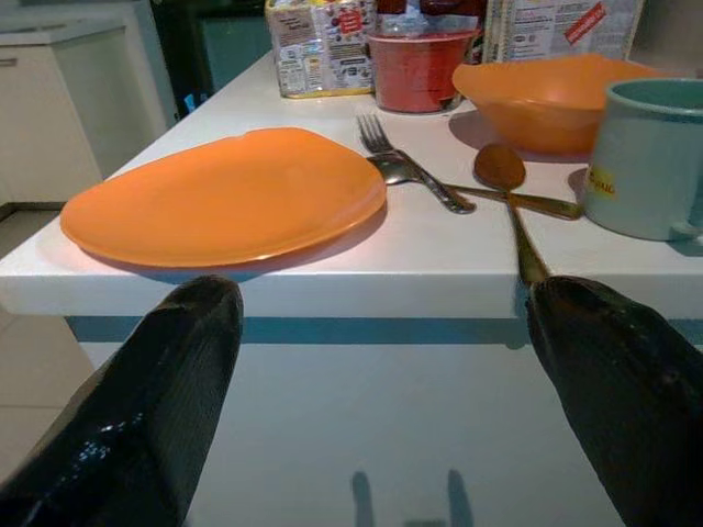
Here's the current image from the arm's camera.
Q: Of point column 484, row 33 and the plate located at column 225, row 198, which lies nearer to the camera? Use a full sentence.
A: Between point column 484, row 33 and the plate located at column 225, row 198, the one closer to the camera is the plate located at column 225, row 198.
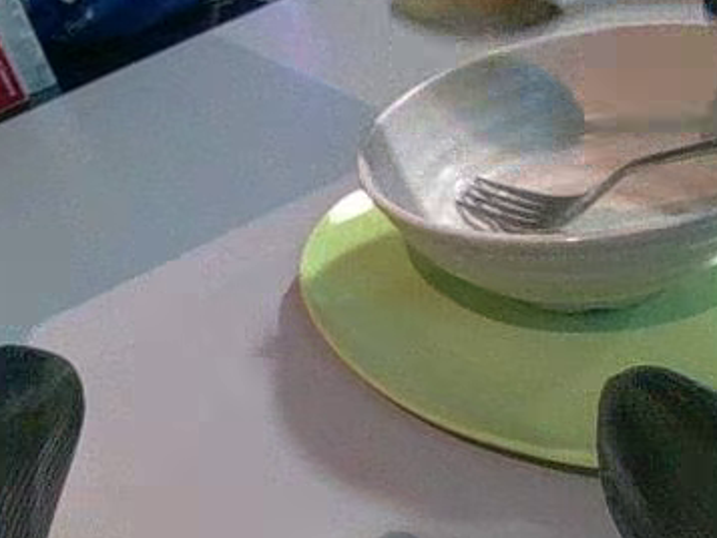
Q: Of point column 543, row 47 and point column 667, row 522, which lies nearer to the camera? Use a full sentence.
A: Between point column 543, row 47 and point column 667, row 522, the one closer to the camera is point column 667, row 522.
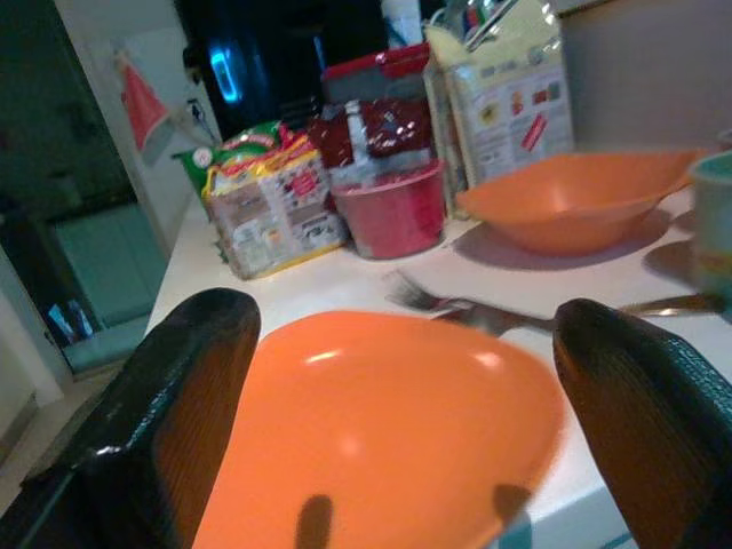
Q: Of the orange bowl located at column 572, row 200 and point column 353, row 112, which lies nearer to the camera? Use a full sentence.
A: Between the orange bowl located at column 572, row 200 and point column 353, row 112, the one closer to the camera is the orange bowl located at column 572, row 200.
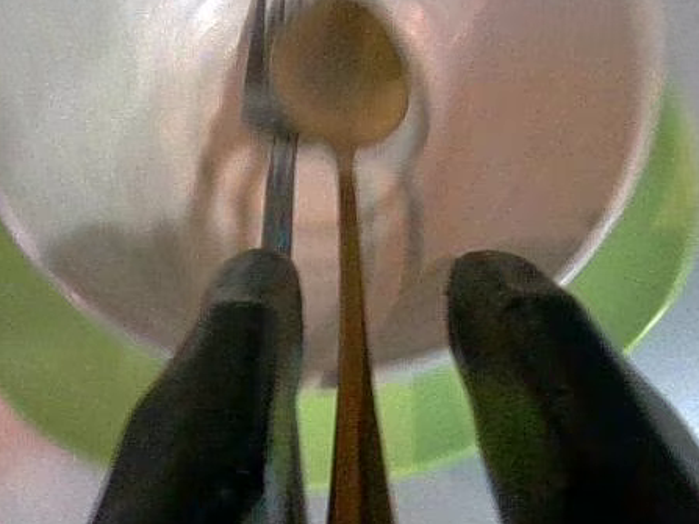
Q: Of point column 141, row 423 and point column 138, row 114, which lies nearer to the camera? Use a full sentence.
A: Between point column 141, row 423 and point column 138, row 114, the one closer to the camera is point column 141, row 423.
